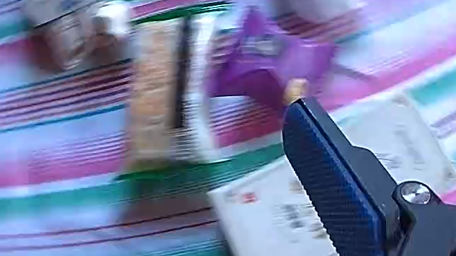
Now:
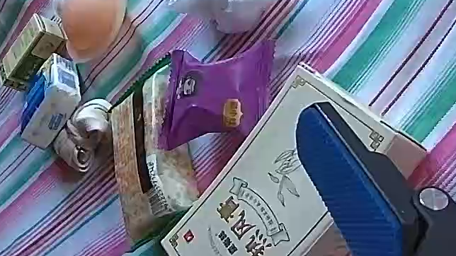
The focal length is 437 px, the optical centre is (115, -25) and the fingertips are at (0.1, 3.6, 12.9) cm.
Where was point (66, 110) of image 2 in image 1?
out of view
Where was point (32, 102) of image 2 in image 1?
out of view
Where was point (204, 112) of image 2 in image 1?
[271, 79]
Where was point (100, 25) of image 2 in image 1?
out of view
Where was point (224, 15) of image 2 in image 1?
out of view
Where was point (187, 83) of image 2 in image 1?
[269, 44]
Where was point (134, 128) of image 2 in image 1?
[174, 56]
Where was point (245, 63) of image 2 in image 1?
[320, 52]
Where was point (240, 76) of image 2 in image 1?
[311, 61]
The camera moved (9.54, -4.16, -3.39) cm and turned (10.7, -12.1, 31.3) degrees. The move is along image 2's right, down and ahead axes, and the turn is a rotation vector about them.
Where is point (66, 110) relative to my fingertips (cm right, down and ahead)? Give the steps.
Match in image 1: out of view, so can't triangulate
Estimated depth ~ 30.0 cm
Right of the camera ~ -3.5 cm
Down from the camera ~ 9.6 cm
Offset = (right, down, depth) - fingertips = (-3.5, 9.6, 30.0) - (0.1, 3.6, 12.9) = (-3.6, 6.0, 17.1) cm
Is that point where the fingertips would close? no
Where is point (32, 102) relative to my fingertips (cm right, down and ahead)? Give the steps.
Match in image 1: out of view, so can't triangulate
Estimated depth ~ 31.5 cm
Right of the camera ~ -6.2 cm
Down from the camera ~ 9.6 cm
Offset = (right, down, depth) - fingertips = (-6.2, 9.6, 31.5) - (0.1, 3.6, 12.9) = (-6.3, 6.0, 18.6) cm
Is that point where the fingertips would close? no
